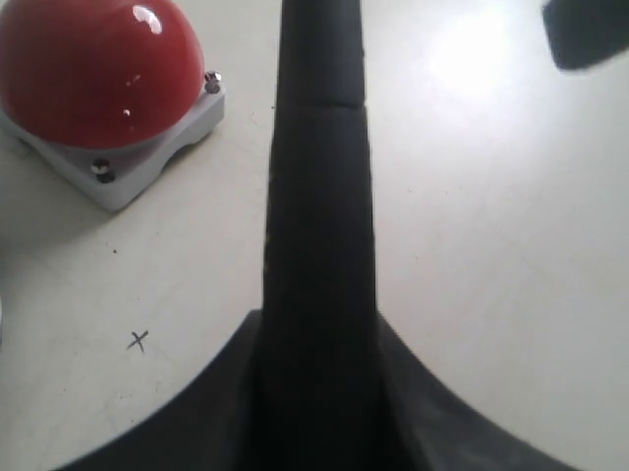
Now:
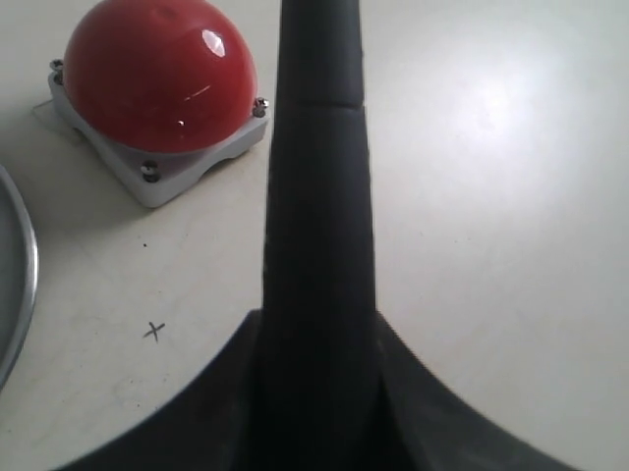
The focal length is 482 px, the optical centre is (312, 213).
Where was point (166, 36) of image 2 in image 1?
[91, 20]
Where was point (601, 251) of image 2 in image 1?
[600, 180]
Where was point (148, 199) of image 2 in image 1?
[109, 202]
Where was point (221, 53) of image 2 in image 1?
[157, 29]
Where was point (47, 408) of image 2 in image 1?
[36, 440]
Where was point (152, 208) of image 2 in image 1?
[116, 211]
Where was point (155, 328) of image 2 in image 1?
[139, 337]
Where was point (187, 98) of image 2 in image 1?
[127, 84]
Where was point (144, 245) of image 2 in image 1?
[114, 252]
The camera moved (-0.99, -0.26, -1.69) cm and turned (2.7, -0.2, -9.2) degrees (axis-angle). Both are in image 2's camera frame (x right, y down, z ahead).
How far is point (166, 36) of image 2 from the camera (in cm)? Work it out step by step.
Match in image 1: (91, 20)
Lens distortion: small
With the camera's turn undone = (91, 20) rotated by (-2.7, 0.2, 9.2) degrees = (128, 14)
Shift in x = 128 - 166 = -38 px
Pixels from centre = 128 - 312 = -184 px
Depth = (focal length * move right - pixels from centre * move ahead) / shift = (482 * (-0.99) - (-184) * (-1.69)) / (-38) = (-477.18 - 310.96) / (-38) = -788.14 / (-38) = 20.7 cm
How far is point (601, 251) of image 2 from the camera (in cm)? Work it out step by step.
Match in image 1: (600, 180)
Lens distortion: small
With the camera's turn undone = (600, 180) rotated by (-2.7, 0.2, 9.2) degrees = (602, 249)
Shift in y = 249 - 251 = -2 px, too small to triangulate
Depth by eye: about 33.8 cm
